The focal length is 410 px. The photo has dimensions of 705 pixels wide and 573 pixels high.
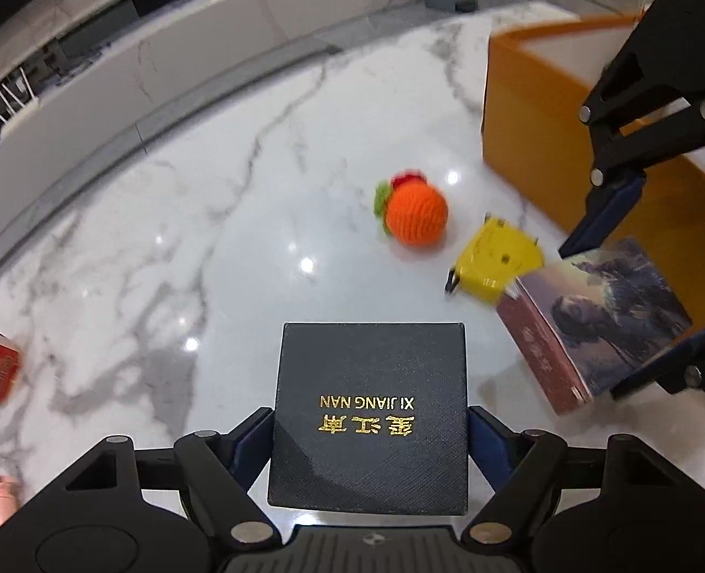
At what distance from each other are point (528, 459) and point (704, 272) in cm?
16.7

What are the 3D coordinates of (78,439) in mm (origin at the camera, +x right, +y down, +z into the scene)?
(-195, 102, 216)

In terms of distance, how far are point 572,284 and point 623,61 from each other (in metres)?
0.107

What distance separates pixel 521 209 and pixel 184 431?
10.51 inches

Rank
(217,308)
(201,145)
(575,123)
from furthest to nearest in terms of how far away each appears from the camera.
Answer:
(201,145) → (217,308) → (575,123)

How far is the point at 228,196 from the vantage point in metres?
0.317

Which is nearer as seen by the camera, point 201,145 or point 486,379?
point 486,379

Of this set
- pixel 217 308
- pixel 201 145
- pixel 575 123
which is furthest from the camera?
pixel 201 145

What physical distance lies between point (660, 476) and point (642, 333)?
0.262ft

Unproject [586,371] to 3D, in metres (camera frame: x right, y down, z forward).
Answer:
(0.080, 0.028, 0.119)

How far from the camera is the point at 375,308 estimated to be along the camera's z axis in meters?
0.239

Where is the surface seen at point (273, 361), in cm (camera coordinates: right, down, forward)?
(-4.7, 4.4, 23.1)

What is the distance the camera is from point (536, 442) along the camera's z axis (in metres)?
0.086

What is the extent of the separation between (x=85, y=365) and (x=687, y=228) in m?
0.395

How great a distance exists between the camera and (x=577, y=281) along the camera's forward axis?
0.138 metres

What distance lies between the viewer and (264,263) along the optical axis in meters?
0.271

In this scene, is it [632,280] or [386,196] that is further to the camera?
[386,196]

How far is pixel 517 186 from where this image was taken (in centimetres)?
26.6

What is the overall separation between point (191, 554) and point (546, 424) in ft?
0.615

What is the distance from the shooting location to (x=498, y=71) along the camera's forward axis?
21.5 centimetres

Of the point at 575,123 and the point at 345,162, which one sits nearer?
the point at 575,123

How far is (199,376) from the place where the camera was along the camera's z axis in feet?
0.762

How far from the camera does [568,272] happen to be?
0.462 ft
